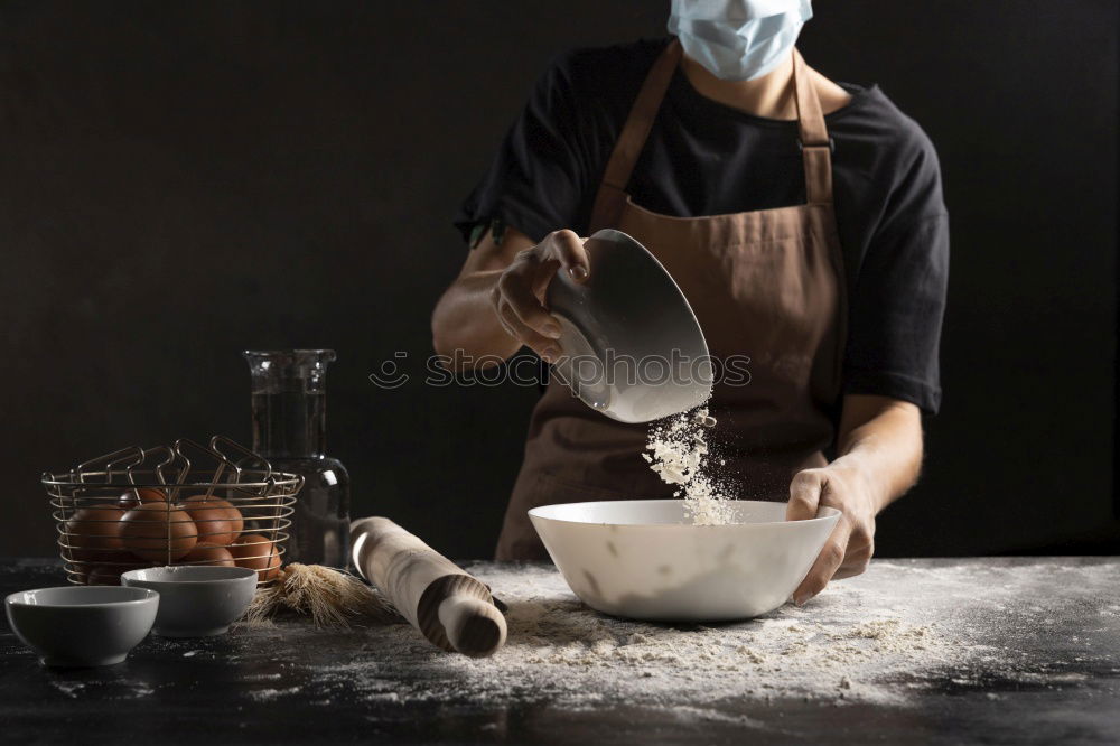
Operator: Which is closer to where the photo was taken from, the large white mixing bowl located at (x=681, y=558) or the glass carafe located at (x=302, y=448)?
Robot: The large white mixing bowl.
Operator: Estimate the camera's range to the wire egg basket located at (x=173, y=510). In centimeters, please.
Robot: 143.4 centimeters.
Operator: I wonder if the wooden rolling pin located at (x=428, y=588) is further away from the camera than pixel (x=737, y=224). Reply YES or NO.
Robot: NO.
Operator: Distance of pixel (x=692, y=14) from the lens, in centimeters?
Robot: 193.6 centimeters.
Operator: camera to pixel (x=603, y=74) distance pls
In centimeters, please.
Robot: 199.0 centimeters.
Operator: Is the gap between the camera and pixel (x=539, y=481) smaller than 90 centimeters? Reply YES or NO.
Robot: NO.
